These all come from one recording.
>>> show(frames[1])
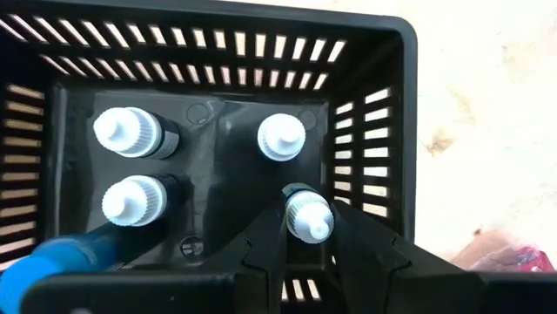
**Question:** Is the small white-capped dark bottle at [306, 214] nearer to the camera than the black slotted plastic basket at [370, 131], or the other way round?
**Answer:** the small white-capped dark bottle

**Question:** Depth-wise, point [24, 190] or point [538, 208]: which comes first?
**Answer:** Point [24, 190], it seems.

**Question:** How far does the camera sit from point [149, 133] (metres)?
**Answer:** It's about 0.107 m away.

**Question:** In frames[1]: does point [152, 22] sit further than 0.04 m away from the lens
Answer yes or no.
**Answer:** yes

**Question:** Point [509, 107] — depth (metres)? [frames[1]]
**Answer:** The camera is 0.157 m from point [509, 107].

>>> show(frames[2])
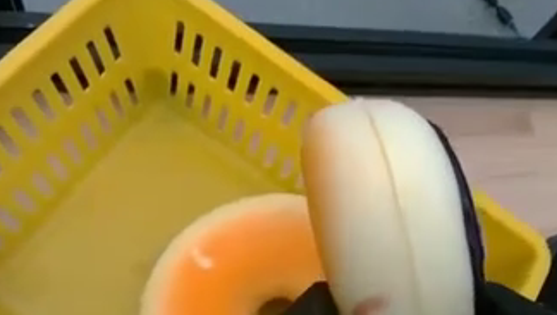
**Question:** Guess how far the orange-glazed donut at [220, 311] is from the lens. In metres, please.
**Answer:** It's about 0.165 m away.

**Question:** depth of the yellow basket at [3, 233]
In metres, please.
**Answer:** 0.184 m, roughly.

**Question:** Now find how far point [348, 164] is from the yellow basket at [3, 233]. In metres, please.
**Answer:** It's about 0.132 m.

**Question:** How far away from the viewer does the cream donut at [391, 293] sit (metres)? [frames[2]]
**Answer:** Close to 0.088 m.

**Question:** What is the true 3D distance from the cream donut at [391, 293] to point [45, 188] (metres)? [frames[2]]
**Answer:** 0.140 m

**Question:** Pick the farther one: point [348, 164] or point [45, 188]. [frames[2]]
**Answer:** I'd go with point [45, 188].

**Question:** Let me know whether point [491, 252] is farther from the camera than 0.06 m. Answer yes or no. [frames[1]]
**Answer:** yes

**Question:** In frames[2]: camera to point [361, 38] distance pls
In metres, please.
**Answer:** Approximately 0.232 m.

